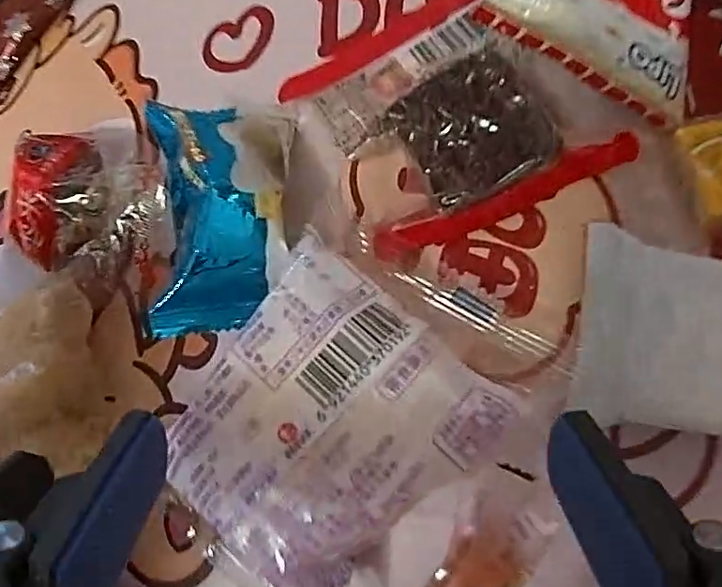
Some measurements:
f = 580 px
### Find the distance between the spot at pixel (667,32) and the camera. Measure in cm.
13.2 cm.

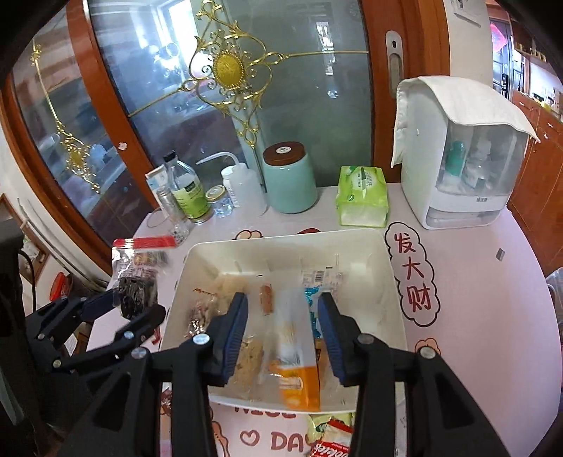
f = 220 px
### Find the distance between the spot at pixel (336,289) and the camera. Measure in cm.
30.6 cm.

